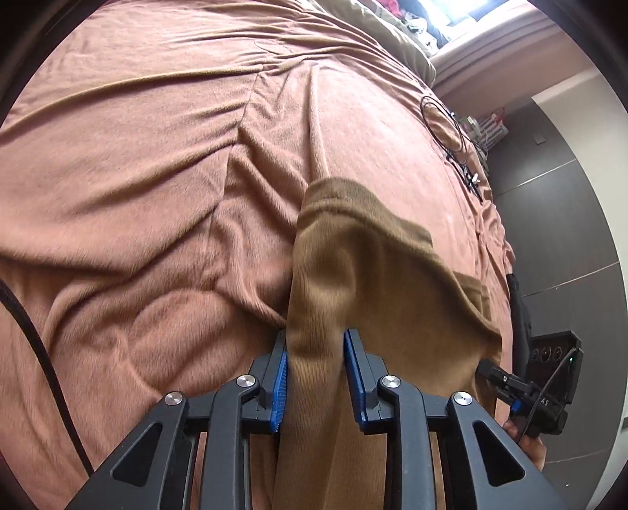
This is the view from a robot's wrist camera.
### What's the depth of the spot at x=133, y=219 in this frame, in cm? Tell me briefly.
Around 8.3 cm.

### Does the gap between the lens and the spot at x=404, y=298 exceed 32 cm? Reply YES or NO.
NO

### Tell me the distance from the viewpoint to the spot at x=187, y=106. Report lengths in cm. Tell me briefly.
Looks like 12.0 cm.

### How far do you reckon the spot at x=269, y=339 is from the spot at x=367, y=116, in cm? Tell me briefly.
I get 29.9 cm.

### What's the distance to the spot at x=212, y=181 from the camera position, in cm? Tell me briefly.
It's 11.3 cm away.

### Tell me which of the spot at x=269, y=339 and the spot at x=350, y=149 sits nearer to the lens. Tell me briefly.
That's the spot at x=269, y=339.

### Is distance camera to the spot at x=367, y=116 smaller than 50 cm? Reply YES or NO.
YES

